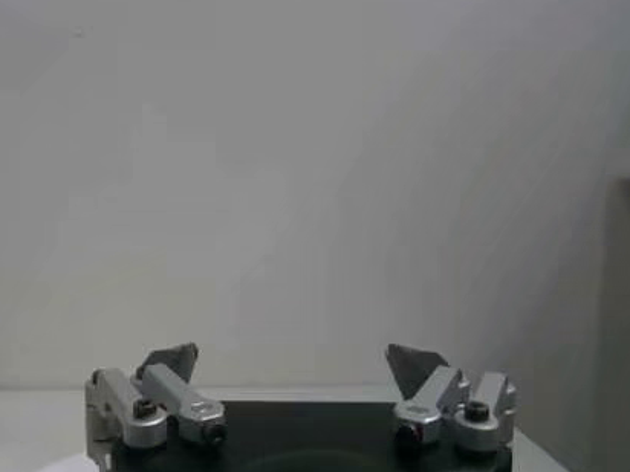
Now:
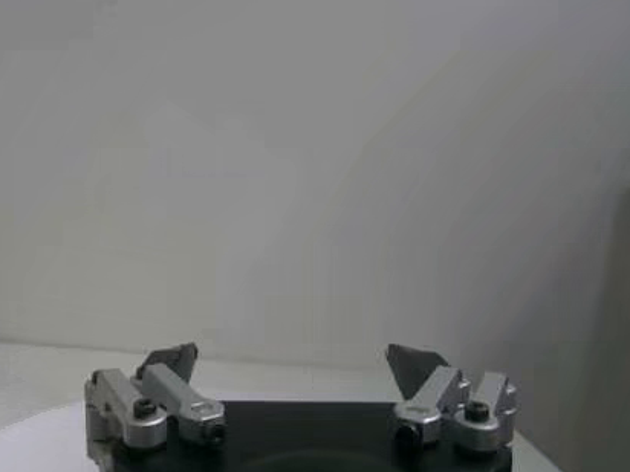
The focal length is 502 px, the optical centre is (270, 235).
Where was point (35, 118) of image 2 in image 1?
[16, 160]
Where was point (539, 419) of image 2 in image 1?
[547, 423]
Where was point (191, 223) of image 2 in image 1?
[183, 253]
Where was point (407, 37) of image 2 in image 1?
[384, 49]
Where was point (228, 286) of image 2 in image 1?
[225, 313]
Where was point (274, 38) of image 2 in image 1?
[251, 61]
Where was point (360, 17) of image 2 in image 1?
[335, 33]
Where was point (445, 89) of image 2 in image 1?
[427, 97]
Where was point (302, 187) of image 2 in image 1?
[291, 207]
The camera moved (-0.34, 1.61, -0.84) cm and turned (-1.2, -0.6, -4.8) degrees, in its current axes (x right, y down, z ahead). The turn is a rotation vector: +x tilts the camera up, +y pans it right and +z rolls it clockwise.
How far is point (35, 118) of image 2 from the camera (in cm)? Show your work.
In image 1: (16, 160)
Lens distortion: small
Without the rotation = (16, 160) rotated by (1.2, 0.6, 4.8) degrees = (29, 129)
Parallax in y = 129 - 118 = 11 px
Pixels from centre = 129 - 235 = -106 px
Depth = (focal length × move down - pixels from centre × move ahead) / parallax = (502 × 1.61 - (-106) × (-0.84)) / 11 = (808.22 - 89.04) / 11 = 719.18 / 11 = 65.4 cm
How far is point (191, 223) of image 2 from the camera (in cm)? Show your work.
In image 1: (183, 253)
Lens distortion: small
Without the rotation = (183, 253) rotated by (1.2, 0.6, 4.8) degrees = (188, 235)
Parallax in y = 235 - 223 = 12 px
Pixels from centre = 235 - 235 = 0 px
Depth = (focal length × move down - pixels from centre × move ahead) / parallax = (502 × 1.61 - 0 × (-0.84)) / 12 = (808.22 - 0) / 12 = 808.22 / 12 = 67.4 cm
